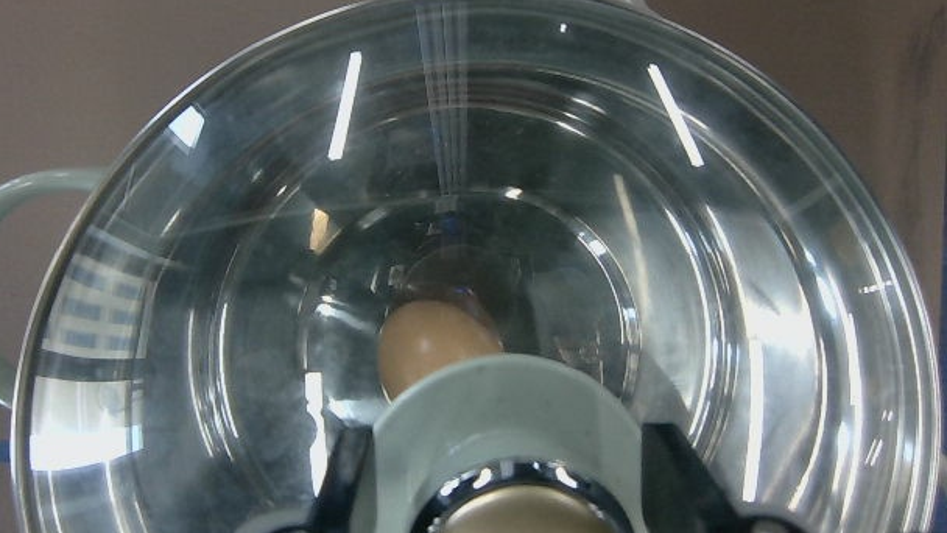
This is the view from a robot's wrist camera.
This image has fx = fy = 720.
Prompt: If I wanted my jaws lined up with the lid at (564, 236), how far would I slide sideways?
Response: 1.2 in right

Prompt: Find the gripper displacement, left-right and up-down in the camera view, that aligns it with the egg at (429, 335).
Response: 0.8 in left / 0.0 in up

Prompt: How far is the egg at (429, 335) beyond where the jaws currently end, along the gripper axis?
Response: around 3.7 in

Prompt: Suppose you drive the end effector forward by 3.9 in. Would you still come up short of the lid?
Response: yes

